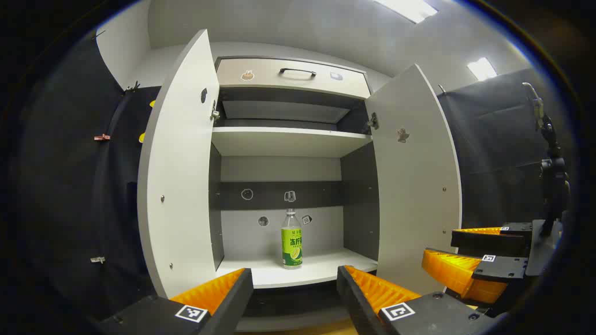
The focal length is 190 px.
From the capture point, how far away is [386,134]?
47.7 centimetres

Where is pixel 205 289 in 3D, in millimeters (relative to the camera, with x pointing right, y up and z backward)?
(-67, -98, -93)

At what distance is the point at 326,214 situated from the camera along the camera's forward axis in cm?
73.4

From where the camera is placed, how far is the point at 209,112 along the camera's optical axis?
40.0 centimetres

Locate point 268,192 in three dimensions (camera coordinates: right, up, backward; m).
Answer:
(-0.115, -0.108, -0.698)

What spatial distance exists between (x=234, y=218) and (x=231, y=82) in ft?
1.793

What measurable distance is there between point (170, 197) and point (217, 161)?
0.428 meters

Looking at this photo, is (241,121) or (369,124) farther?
(241,121)

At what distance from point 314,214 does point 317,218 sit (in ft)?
0.076

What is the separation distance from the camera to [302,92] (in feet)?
1.785

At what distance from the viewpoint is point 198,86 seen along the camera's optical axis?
294 millimetres

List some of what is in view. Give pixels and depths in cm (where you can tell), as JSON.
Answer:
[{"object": "clear bottle", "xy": [291, 240]}, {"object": "stand", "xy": [551, 168]}, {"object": "dark handle", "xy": [297, 71], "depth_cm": 53.5}]

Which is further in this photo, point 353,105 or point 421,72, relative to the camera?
point 353,105

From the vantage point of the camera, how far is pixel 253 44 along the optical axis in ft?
4.519

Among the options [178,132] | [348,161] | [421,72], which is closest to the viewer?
[178,132]

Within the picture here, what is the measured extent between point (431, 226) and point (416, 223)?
49 mm

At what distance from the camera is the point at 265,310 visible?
1.501ft

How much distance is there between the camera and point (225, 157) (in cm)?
69.2
